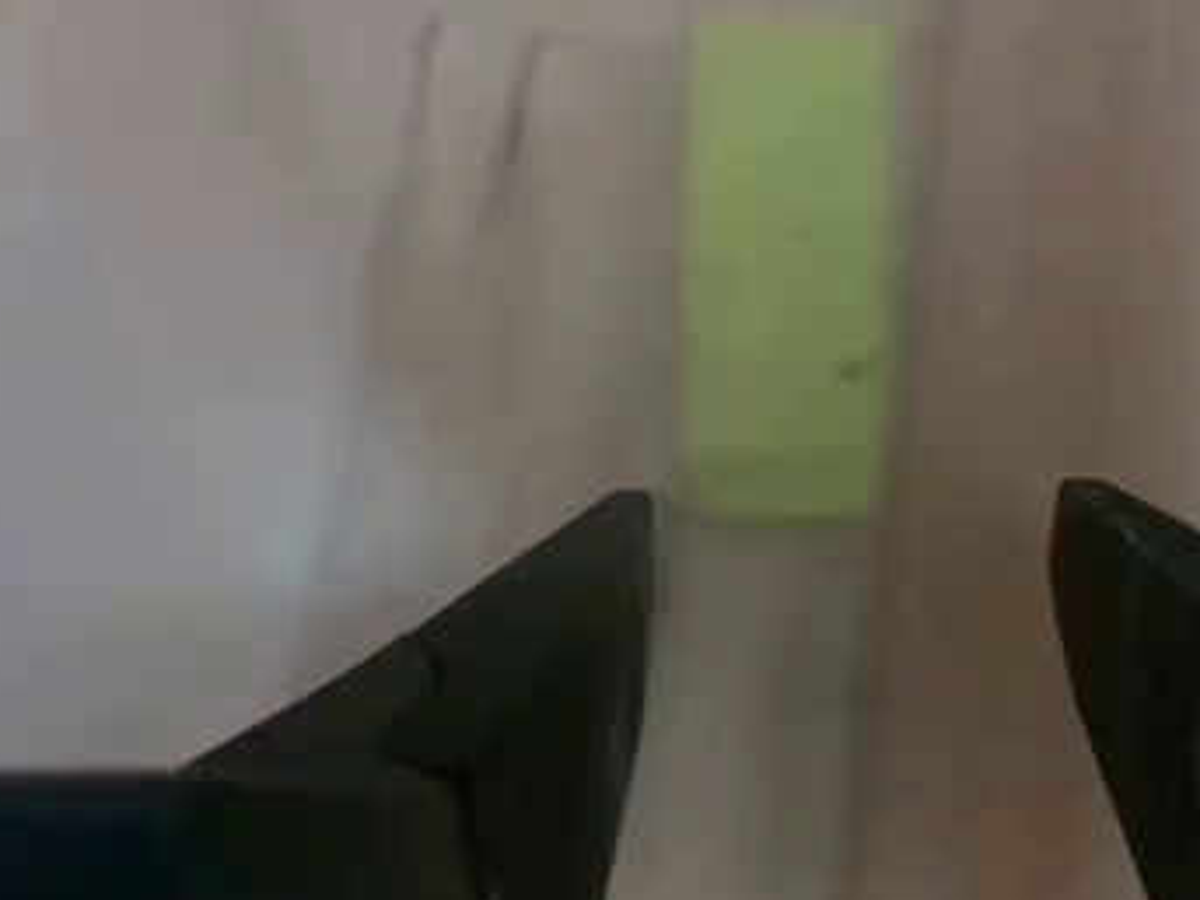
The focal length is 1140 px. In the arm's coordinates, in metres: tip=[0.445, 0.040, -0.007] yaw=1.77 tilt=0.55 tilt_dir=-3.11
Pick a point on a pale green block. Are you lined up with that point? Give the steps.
Pale green block: pixel (785, 264)
Spot straight below the gripper: (856, 528)
Error right in the image ≈ -0.007 m
Error up in the image ≈ 0.028 m
Image right, in the arm's axes = (cos(yaw), sin(yaw)) = (cos(1.77), sin(1.77)) = (-0.198, 0.980)
Image up, in the arm's axes = (-sin(yaw), cos(yaw)) = (-0.980, -0.198)
Move = error right × image right + error up × image up = -0.007 × (-0.198, 0.980) + 0.028 × (-0.980, -0.198) = (-0.026, -0.012) m
Goal = tip + move = (0.445, 0.040) + (-0.026, -0.012) = (0.419, 0.028) m
Length of the move = √((-0.026)² + (-0.012)²) = 0.029 m
Lined up (within 0.02 m)? 0.029 ≥ 0.02, so no
